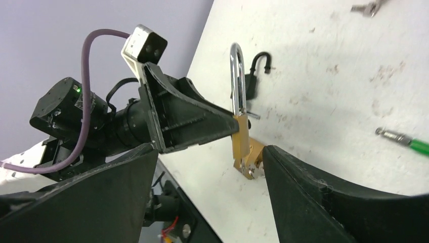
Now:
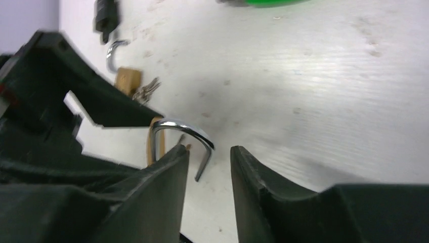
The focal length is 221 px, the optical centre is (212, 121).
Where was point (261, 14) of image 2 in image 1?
[423, 161]
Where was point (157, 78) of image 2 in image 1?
hidden
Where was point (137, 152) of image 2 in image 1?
[243, 212]
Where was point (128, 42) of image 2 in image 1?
[259, 117]
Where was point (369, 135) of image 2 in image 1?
out of view
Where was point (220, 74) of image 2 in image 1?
hidden
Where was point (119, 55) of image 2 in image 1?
hidden
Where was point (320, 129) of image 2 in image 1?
out of view
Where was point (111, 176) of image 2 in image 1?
moved
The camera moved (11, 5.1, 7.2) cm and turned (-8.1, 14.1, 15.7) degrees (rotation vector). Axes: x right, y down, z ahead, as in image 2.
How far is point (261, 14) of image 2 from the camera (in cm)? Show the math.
Match in image 1: (423, 161)
Lens distortion: small
With the camera's turn undone = (423, 161) rotated by (8.1, -14.1, -15.7) degrees = (337, 84)
Parallax in x = 337 - 261 = 76 px
Pixels from centre = 337 - 212 = 125 px
Depth = (focal length * move right - pixels from centre * move ahead) / parallax = (221 * 11 - 125 * 7.2) / 76 = (2431 - 900) / 76 = 1531 / 76 = 20.1 cm
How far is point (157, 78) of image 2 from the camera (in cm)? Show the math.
Match in image 1: hidden, so can't triangulate
Estimated depth ≈ 30.6 cm
